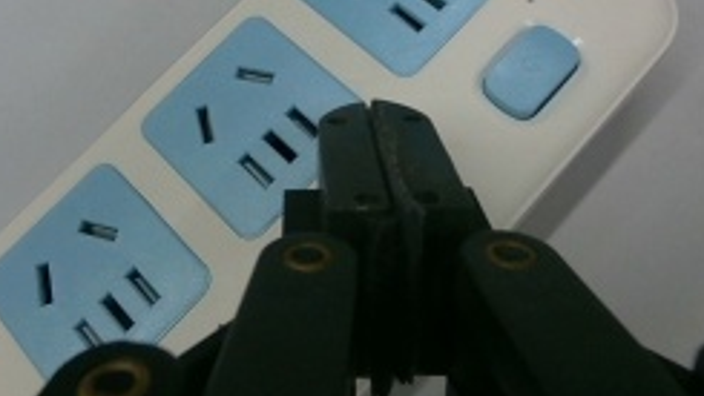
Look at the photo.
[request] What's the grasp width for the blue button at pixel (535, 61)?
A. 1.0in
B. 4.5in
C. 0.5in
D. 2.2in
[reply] C.
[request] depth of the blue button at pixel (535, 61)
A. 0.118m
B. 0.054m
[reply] A.
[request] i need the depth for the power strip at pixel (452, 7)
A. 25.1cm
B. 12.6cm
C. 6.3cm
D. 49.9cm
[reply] B.
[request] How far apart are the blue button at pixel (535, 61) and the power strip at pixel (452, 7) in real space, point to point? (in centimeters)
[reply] 2.0cm
